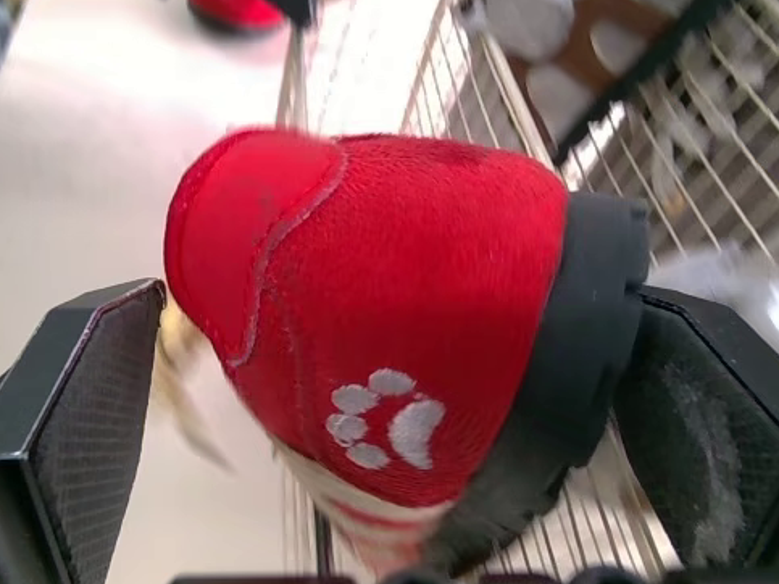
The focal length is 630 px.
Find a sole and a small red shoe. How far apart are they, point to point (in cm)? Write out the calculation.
Sole: pixel (552, 429), depth ≈ 7.9 cm
Small red shoe: pixel (420, 312), depth ≈ 8.2 cm
Offset in the image plane ≈ 2.2 cm
Depth offset = 8.2 - 7.9 = 0.3 cm
Total distance = √(offset in the image plane² + depth offset²) = √(2.2² + 0.3²) = 2.2 cm
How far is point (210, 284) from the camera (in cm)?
8.9
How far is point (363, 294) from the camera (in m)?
0.080
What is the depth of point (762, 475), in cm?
6.5
